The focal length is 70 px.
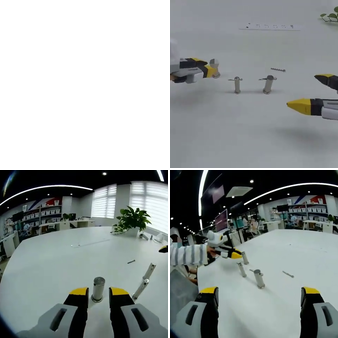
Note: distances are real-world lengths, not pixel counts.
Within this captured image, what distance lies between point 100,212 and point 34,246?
142.41 inches

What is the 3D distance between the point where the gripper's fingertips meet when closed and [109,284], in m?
0.080

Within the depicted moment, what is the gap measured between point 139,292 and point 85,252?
0.910 feet

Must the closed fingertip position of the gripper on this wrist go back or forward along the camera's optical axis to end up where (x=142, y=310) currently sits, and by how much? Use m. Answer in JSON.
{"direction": "back", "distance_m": 0.076}

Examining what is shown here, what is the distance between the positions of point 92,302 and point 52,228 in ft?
15.270

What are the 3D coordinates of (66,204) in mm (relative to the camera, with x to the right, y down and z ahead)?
(-1452, -3510, 4333)

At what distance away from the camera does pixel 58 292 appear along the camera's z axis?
160 millimetres

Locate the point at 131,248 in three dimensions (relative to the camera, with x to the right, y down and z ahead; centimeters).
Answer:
(28.6, -3.5, 38.9)

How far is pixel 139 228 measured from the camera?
0.601m

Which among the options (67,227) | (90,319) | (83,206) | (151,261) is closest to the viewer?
(90,319)

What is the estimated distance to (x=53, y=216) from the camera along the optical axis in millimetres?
4253

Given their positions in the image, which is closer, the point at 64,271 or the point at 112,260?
the point at 64,271

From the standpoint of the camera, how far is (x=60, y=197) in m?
3.929

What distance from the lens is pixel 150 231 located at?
1.440 metres

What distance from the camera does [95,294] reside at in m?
0.128

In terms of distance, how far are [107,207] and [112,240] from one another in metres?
3.120

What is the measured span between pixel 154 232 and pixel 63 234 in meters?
2.302

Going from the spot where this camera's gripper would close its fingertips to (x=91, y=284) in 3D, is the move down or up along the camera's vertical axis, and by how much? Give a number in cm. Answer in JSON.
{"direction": "down", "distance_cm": 2.0}

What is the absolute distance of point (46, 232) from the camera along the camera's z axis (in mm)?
4251

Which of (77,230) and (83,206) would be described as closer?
(77,230)

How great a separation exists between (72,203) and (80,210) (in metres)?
0.839

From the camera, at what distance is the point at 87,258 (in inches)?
11.91

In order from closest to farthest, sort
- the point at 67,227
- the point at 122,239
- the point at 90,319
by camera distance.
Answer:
the point at 90,319 < the point at 122,239 < the point at 67,227

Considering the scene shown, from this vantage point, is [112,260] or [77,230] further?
[77,230]

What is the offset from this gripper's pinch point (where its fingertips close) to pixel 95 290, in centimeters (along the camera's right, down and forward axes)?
(-0.6, 0.7, 1.1)

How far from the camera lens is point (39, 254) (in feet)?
1.095

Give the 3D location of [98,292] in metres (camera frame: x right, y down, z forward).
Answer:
(0.025, 0.073, 0.123)
